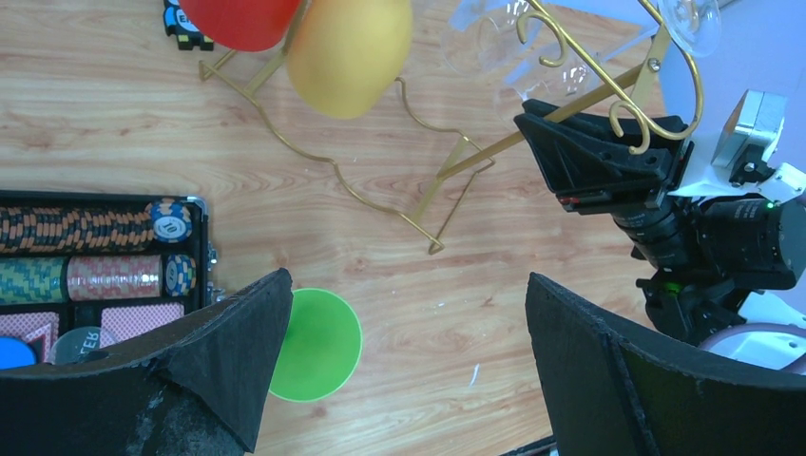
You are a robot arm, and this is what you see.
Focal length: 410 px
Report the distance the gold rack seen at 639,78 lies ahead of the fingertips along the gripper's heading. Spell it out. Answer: One hundred fifty-seven millimetres
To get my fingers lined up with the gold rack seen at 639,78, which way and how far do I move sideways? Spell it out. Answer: Right one hundred forty-five millimetres
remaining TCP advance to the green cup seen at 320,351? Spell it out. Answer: Fifty-seven millimetres
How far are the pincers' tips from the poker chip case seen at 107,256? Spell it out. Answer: Three hundred fifty-six millimetres
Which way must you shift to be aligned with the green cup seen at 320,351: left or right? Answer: Left
